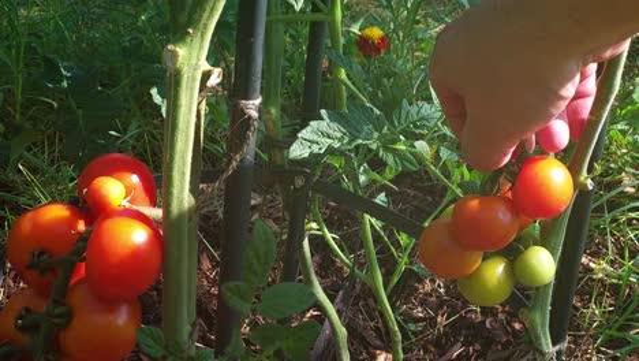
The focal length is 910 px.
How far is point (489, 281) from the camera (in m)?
0.965
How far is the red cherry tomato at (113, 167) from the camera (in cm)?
90.7
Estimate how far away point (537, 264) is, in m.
0.965
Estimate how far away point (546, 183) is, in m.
0.901
